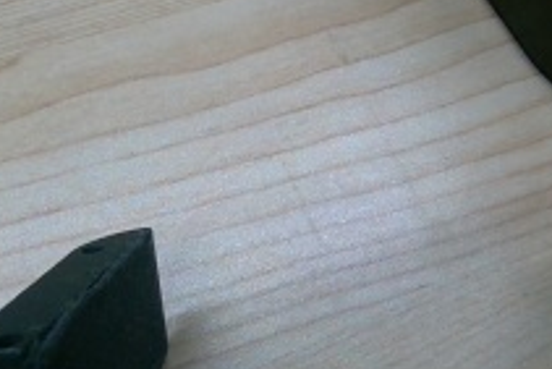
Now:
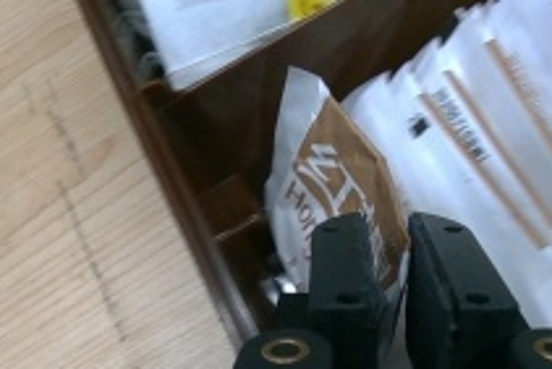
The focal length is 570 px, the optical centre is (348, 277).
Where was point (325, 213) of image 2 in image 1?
out of view
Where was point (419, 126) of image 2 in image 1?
out of view
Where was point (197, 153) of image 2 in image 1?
out of view
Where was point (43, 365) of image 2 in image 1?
out of view
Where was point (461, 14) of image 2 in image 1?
out of view
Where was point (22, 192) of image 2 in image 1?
out of view
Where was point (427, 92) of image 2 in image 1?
out of view
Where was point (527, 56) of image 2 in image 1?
out of view
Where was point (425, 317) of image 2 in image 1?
on the gripper
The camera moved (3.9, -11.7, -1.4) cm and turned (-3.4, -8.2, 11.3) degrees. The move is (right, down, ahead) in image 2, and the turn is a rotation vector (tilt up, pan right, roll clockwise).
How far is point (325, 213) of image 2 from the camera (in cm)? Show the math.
Match in image 1: out of view, so can't triangulate
Estimated depth ≈ 11.4 cm
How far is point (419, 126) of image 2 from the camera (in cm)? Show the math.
Match in image 1: out of view, so can't triangulate
Estimated depth ≈ 12.0 cm
